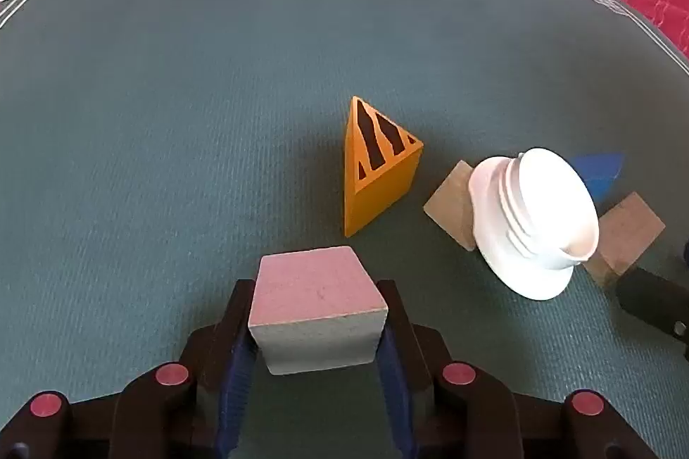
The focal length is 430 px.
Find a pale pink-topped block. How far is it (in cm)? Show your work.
Location: (314, 317)
Edges: (248, 318), (385, 301)
Apparent size = √((385 - 248)² + (318 - 301)²) = 138 px
Actual size ≈ 3.1 cm
Distance from the camera = focal length · actual size / apparent size = 430 · 3.1 / 138 = 9.7 cm
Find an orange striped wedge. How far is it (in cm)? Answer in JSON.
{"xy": [376, 172], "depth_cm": 15.7}
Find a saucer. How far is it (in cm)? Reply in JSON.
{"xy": [511, 260], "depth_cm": 14.7}
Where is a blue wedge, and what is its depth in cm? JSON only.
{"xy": [597, 170], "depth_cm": 18.6}
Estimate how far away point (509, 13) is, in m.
0.35
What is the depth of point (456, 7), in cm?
34.3
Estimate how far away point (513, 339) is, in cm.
14.6
